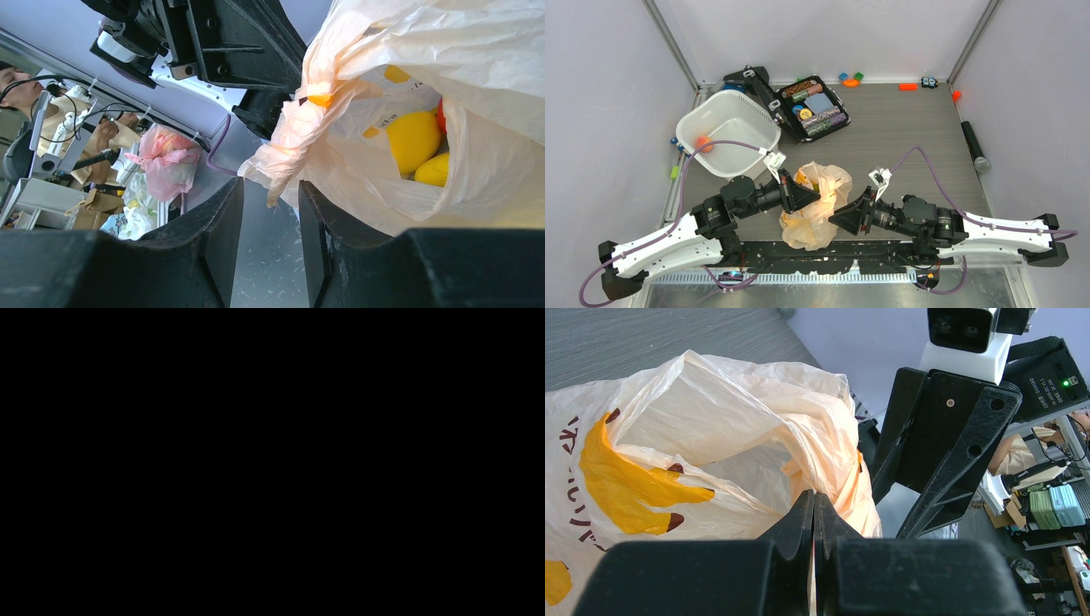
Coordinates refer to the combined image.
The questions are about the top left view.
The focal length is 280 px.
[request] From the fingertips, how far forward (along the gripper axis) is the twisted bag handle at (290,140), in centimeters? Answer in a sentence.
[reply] The axial distance from the jaws to the twisted bag handle at (290,140) is 1.0 cm.
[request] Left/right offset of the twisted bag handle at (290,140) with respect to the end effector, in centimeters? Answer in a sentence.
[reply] Measured left/right from the fingertips, the twisted bag handle at (290,140) sits 1.1 cm right.
